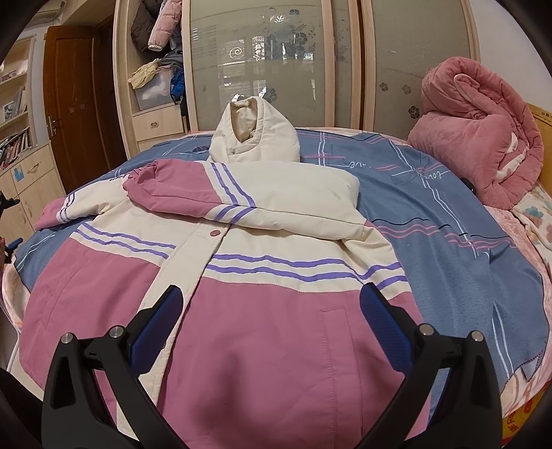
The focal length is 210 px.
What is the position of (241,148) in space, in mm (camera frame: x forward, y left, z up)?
(463, 72, 175)

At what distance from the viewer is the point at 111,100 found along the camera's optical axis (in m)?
1.55

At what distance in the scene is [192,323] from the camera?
172 millimetres

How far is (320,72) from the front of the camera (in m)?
0.87

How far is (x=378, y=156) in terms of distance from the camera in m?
0.63

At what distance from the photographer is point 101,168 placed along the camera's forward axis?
1.64 metres

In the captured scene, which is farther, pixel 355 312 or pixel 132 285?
pixel 132 285

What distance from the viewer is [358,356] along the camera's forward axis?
0.14 m

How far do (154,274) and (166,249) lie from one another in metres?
0.04

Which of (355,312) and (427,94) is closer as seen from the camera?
(355,312)

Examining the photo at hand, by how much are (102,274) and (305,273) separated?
0.824ft

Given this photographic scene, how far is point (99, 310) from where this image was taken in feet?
0.54

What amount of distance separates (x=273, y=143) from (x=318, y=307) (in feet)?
1.35

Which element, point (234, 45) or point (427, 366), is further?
point (234, 45)

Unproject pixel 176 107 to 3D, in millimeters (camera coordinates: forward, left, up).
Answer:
(1086, 607, 731)

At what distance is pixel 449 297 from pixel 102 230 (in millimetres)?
519

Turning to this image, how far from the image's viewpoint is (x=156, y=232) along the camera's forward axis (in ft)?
0.92

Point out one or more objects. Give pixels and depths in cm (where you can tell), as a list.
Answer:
- bed [483,242]
- jacket [241,311]: 18.2 cm
